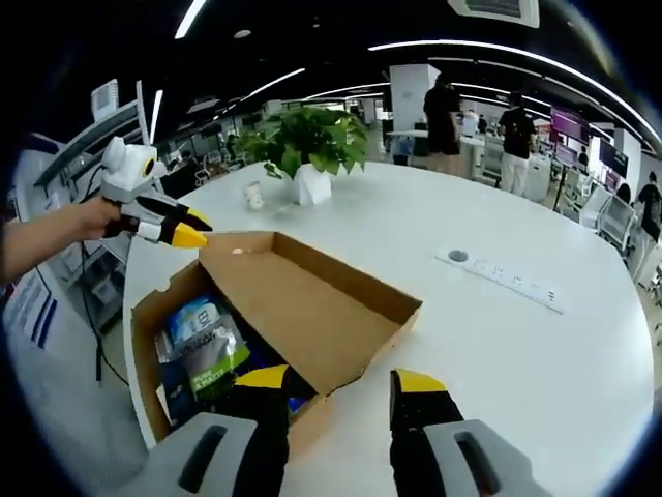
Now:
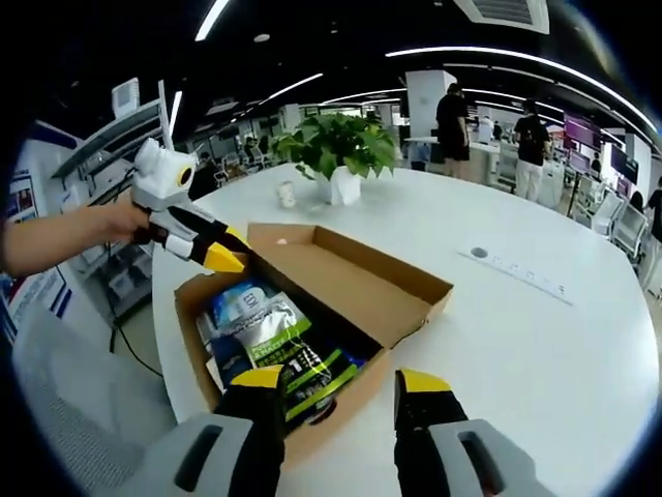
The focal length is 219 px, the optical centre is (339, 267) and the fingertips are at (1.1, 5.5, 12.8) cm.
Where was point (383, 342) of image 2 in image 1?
[318, 388]
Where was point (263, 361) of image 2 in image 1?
[202, 393]
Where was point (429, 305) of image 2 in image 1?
[394, 328]
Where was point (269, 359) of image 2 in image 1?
[208, 391]
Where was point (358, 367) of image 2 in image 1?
[294, 409]
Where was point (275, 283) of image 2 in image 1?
[226, 301]
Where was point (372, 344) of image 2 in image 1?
[308, 387]
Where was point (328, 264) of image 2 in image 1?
[285, 276]
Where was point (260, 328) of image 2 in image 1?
[203, 355]
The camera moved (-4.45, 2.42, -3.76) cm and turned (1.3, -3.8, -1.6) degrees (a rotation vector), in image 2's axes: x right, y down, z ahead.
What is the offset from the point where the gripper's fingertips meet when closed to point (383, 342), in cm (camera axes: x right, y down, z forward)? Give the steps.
Same point in image 1: (318, 388)
Lens distortion: too large to triangulate
Depth ≈ 17.7 cm
Right of the camera ≈ 3.7 cm
Down from the camera ≈ 6.4 cm
Offset = (right, down, depth) - fingertips = (3.7, 6.4, 17.7) - (1.1, 5.5, 12.8) = (2.6, 0.9, 4.9) cm
Would the fingertips close on that exact spot? no
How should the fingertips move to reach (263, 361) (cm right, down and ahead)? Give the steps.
Same point in image 1: (202, 393)
Lens distortion: too large to triangulate
Depth ≈ 19.2 cm
Right of the camera ≈ -7.5 cm
Down from the camera ≈ 9.3 cm
Offset = (right, down, depth) - fingertips = (-7.5, 9.3, 19.2) - (1.1, 5.5, 12.8) = (-8.6, 3.8, 6.4) cm
Would the fingertips close on that exact spot? no
